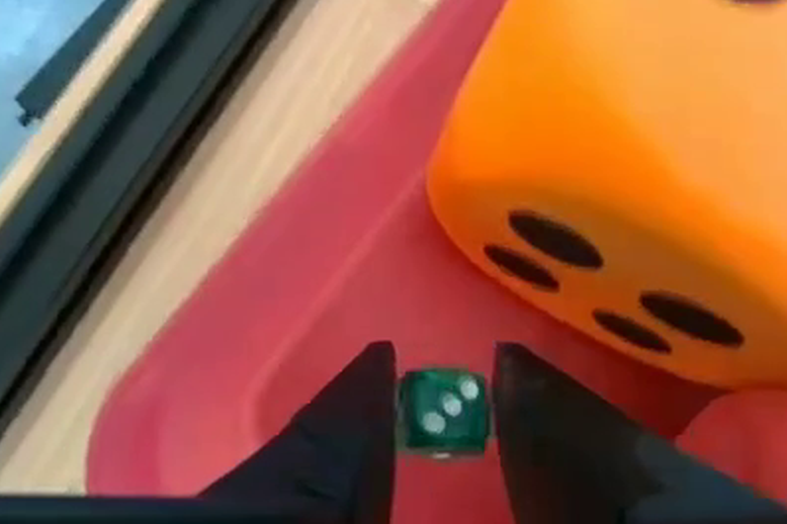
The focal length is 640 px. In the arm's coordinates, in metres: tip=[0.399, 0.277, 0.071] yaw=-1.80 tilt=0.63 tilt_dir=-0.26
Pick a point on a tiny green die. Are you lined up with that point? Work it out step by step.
Tiny green die: at (437, 418)
Going straight down, the gripper lands at: (438, 372)
Offset right in the image ≈ -0.001 m
Offset up in the image ≈ -0.008 m
Image right, in the arm's axes = (cos(yaw), sin(yaw)) = (cos(-1.80), sin(-1.80)) = (-0.227, -0.974)
Image up, in the arm's axes = (-sin(yaw), cos(yaw)) = (0.974, -0.227)
Move = offset right × image right + offset up × image up = -0.001 × (-0.227, -0.974) + (-0.008) × (0.974, -0.227) = (-0.008, 0.003) m
Target = tip + move = (0.399, 0.277) + (-0.008, 0.003) = (0.391, 0.280) m
Distance to move = √((-0.008)² + 0.003²) = 0.009 m
Lined up (within 0.02 m)? 0.009 < 0.02, so yes
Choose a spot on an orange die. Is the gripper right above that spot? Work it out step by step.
Orange die: at (728, 135)
Going straight down, the gripper lands at: (438, 372)
Offset right in the image ≈ 0.032 m
Offset up in the image ≈ 0.024 m
Image right, in the arm's axes = (cos(yaw), sin(yaw)) = (cos(-1.80), sin(-1.80)) = (-0.227, -0.974)
Image up, in the arm's axes = (-sin(yaw), cos(yaw)) = (0.974, -0.227)
Move = offset right × image right + offset up × image up = 0.032 × (-0.227, -0.974) + 0.024 × (0.974, -0.227) = (0.016, -0.037) m
Target = tip + move = (0.399, 0.277) + (0.016, -0.037) = (0.415, 0.240) m
Distance to move = √(0.016² + (-0.037)²) = 0.040 m
Lined up (within 0.02 m)? 0.040 ≥ 0.02, so no
